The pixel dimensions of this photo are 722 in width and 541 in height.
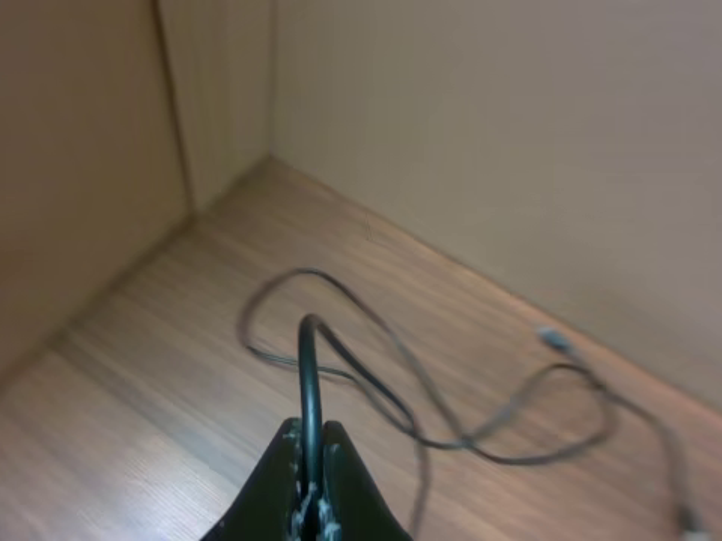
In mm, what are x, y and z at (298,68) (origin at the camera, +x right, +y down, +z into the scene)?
(-53, -170, 406)

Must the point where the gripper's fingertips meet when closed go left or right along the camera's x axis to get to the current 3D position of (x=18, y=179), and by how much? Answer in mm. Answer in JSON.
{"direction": "left", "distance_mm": 191}

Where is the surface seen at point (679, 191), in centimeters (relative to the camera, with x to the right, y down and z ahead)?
(19.5, -4.9, 31.7)

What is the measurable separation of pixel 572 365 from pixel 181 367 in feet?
1.059

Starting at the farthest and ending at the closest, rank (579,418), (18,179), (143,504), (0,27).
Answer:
(579,418) → (143,504) → (18,179) → (0,27)

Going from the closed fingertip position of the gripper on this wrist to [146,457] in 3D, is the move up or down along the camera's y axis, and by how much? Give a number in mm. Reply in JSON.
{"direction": "down", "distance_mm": 99}

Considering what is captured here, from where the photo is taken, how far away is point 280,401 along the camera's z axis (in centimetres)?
37.1

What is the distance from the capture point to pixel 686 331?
38.5cm

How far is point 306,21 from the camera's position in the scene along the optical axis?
37.1 centimetres

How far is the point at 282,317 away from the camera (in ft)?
1.345

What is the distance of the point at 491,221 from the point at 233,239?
0.228 meters

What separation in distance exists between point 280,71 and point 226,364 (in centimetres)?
25.3

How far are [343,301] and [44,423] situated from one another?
0.249 metres

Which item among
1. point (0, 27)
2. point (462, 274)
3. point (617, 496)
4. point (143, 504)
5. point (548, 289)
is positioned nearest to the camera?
point (0, 27)

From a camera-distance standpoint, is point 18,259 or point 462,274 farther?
point 462,274

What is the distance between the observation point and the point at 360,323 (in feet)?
1.373

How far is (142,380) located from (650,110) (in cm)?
38.5

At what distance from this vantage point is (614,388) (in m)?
0.420

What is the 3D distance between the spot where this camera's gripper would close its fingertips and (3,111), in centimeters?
26.1

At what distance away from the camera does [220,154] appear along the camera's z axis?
0.430 meters

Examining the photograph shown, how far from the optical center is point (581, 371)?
42.4cm

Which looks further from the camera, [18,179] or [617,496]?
[617,496]

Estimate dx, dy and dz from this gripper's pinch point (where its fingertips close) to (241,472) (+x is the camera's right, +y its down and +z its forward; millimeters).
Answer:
(-76, 109, 243)

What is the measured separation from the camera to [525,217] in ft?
1.283

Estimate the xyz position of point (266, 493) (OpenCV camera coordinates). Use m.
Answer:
(-0.012, 0.030, 0.063)

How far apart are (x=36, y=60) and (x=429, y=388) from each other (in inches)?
13.45
